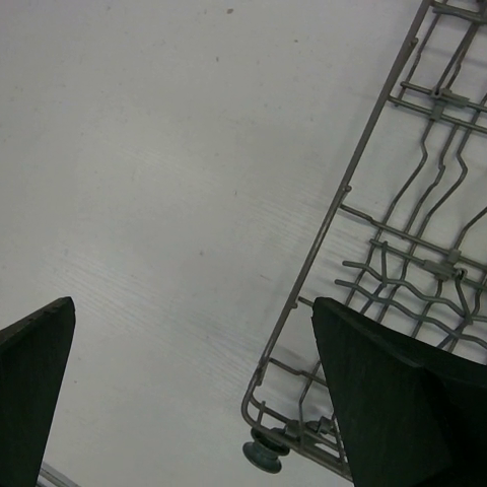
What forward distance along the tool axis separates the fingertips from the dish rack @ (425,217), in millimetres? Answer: 150 mm
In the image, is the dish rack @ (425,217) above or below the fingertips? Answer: Above
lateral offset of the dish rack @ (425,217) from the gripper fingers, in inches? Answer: Right: 7.5 in
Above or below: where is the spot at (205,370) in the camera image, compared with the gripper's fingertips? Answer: Below
